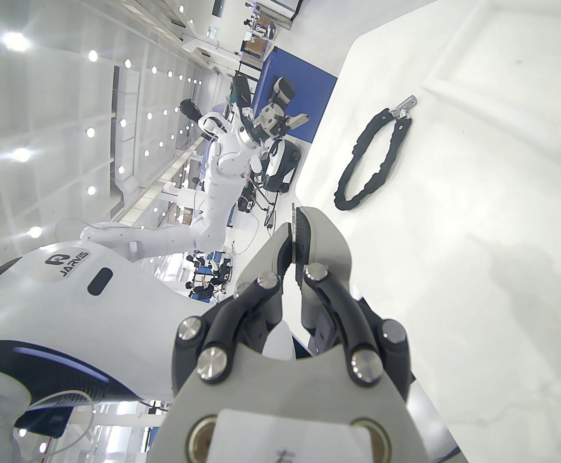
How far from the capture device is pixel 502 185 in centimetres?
24.7

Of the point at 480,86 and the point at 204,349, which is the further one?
the point at 480,86

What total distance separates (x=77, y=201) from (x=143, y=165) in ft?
7.268

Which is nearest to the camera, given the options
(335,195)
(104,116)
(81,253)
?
(81,253)

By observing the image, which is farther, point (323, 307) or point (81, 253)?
point (81, 253)

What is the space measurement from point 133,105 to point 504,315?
6.345m

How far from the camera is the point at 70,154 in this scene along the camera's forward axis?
3358 millimetres

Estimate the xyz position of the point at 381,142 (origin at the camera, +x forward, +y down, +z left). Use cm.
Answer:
(47.6, -17.5, -22.1)

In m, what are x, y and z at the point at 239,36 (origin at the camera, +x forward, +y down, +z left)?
(5.966, -5.387, 1.352)

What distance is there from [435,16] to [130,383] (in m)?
0.908

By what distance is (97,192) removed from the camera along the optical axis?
414.5 cm

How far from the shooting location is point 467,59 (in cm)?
31.5

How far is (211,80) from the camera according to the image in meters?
6.321

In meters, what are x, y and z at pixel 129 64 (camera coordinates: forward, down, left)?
(4.169, -3.291, 3.333)

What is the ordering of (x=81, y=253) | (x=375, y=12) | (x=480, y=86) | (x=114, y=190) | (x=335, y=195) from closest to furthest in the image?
1. (x=480, y=86)
2. (x=81, y=253)
3. (x=335, y=195)
4. (x=375, y=12)
5. (x=114, y=190)

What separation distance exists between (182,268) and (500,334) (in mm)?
5568

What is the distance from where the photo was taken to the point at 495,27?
272 mm

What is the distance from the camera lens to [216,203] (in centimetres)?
64.2

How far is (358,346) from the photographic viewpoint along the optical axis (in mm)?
61

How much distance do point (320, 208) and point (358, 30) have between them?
2.435 meters

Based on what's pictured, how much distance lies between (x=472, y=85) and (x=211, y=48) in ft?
25.622

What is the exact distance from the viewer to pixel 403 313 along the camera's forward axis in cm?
31.8

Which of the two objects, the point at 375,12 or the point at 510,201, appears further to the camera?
the point at 375,12
